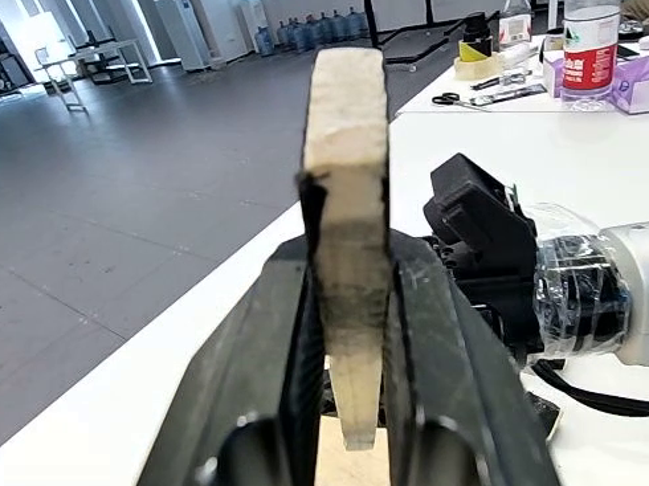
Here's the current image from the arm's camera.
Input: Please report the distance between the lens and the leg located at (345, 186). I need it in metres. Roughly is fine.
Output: 0.06
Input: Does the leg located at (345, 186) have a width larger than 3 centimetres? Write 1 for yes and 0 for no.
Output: 0
